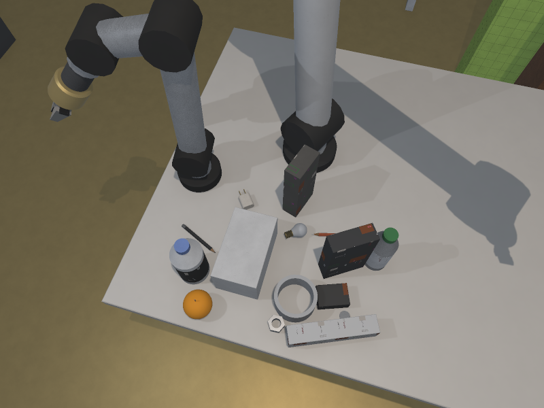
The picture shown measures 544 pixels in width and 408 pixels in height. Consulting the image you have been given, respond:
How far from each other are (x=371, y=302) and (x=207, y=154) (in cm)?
49.8

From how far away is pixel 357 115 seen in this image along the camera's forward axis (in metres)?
1.143

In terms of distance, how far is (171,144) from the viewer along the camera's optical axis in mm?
2255

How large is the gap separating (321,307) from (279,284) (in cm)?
10.5

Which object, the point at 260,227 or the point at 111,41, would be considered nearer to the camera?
the point at 111,41

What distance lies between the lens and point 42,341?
177.8 centimetres

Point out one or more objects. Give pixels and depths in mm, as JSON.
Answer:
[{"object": "bulb", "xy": [296, 231], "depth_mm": 950}, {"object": "box", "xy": [332, 330], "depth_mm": 833}, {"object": "pencil", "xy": [198, 238], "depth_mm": 966}, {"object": "bottle", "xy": [190, 260], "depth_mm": 822}]

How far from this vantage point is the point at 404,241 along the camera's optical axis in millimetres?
969

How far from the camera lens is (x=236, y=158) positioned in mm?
1079

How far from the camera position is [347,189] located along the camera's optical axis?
103.5 cm

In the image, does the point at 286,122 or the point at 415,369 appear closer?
the point at 415,369

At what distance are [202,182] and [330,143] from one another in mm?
343

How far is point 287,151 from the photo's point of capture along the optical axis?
104.5 cm

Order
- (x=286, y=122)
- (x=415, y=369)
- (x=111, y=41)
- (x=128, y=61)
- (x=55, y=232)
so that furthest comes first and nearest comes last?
1. (x=128, y=61)
2. (x=55, y=232)
3. (x=286, y=122)
4. (x=415, y=369)
5. (x=111, y=41)

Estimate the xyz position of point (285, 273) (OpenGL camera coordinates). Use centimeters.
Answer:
(3.2, -15.8, -93.5)

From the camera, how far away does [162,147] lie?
2.246 m

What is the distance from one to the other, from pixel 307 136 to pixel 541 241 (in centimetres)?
61.2

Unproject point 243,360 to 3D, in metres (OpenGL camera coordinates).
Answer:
(-0.120, -0.668, -1.740)
